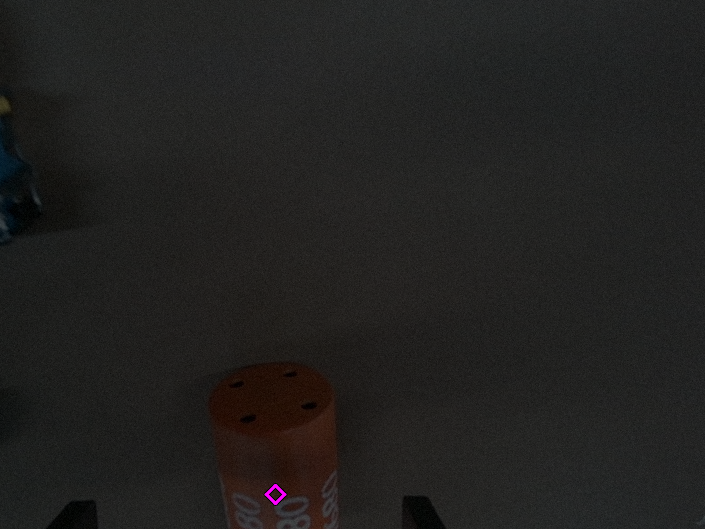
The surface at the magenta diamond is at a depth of 17.6 cm.
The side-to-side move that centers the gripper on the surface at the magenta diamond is 0.7 cm to the right.
